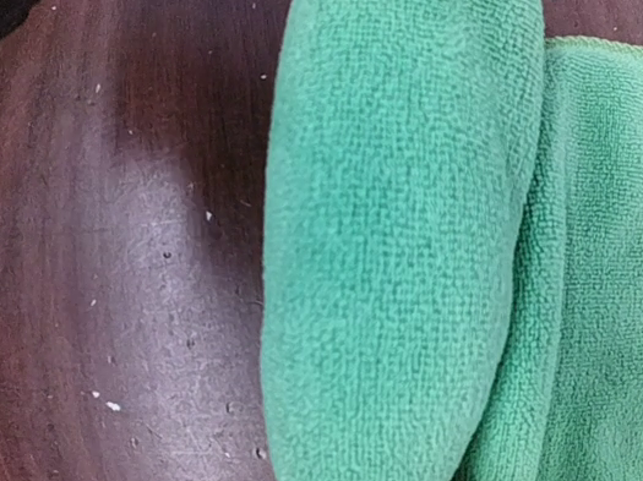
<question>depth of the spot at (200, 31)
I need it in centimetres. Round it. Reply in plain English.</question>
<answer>The camera is 12 centimeters from the spot at (200, 31).</answer>
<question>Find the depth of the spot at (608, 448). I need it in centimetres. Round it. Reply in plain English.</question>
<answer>It's about 8 centimeters away.</answer>
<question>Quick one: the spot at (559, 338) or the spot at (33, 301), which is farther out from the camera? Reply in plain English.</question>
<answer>The spot at (33, 301) is the farther one.</answer>
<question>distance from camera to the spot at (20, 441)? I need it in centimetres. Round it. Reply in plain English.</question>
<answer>11 centimeters or so.</answer>
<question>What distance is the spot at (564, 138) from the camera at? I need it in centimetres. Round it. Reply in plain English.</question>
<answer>Maybe 8 centimeters.</answer>
